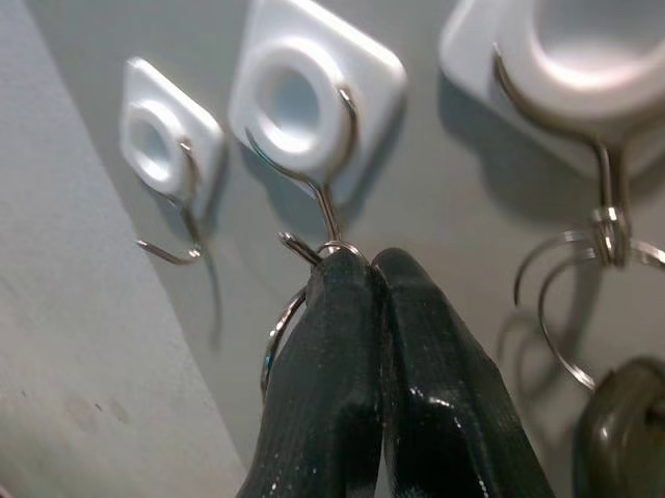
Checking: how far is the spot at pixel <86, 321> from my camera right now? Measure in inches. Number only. 10.4
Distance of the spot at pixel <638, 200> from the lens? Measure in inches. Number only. 2.7
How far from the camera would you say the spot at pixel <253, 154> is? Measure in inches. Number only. 4.6
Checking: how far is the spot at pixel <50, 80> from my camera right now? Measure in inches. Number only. 6.5
